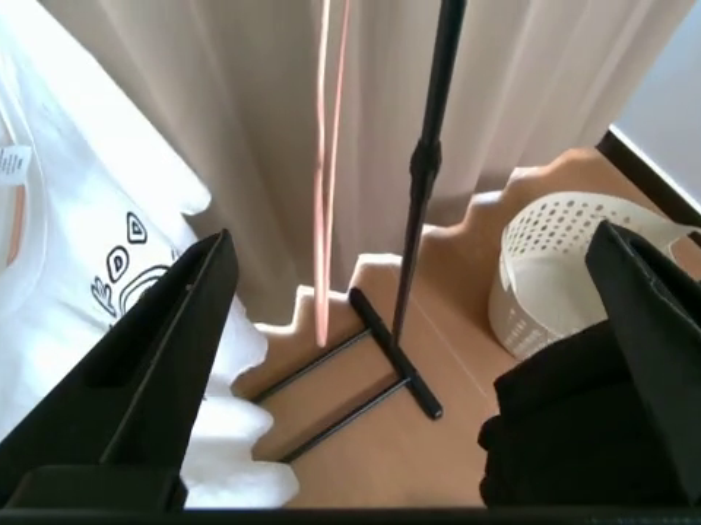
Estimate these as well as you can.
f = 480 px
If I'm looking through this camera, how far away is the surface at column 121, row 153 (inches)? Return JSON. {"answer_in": 19.5}
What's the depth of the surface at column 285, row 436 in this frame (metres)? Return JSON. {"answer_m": 1.182}
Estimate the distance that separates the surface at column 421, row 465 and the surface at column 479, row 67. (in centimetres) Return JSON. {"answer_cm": 89.7}
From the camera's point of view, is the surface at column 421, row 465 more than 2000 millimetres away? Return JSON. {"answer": false}
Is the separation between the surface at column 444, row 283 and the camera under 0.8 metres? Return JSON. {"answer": false}
